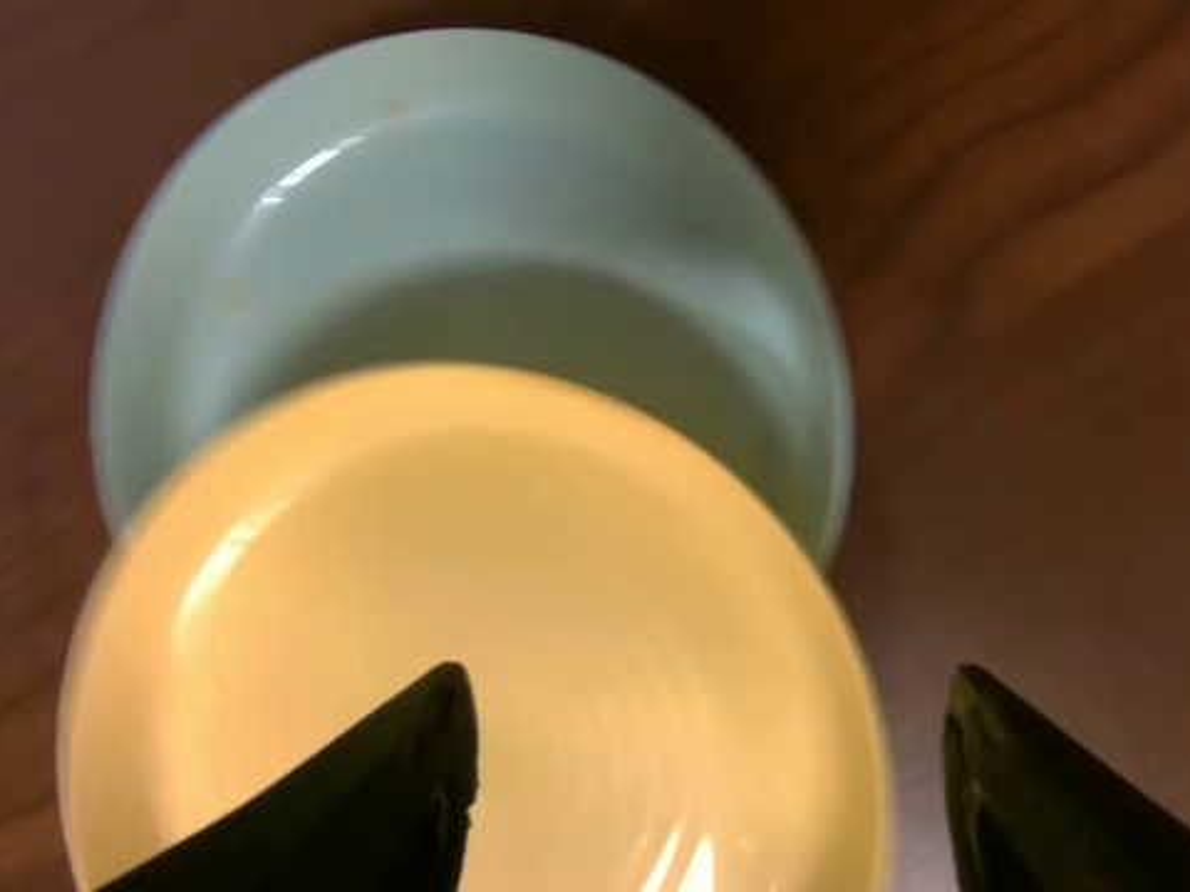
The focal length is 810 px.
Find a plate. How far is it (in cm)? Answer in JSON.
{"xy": [462, 199], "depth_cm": 20.9}
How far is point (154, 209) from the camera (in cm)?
20.3
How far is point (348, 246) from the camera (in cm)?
21.4
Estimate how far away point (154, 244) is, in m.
0.21
